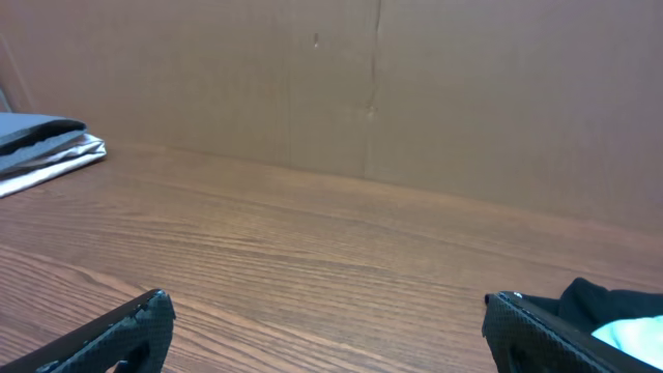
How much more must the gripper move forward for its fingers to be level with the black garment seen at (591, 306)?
0.186 m
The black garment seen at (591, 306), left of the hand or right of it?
right
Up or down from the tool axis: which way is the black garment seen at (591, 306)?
down
